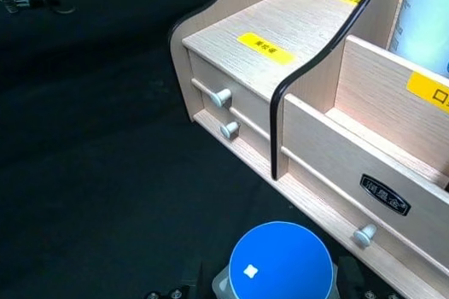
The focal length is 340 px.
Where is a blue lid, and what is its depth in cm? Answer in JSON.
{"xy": [280, 267], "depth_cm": 17.3}
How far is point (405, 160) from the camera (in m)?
0.225
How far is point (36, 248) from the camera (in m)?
0.249
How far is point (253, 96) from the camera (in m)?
0.231
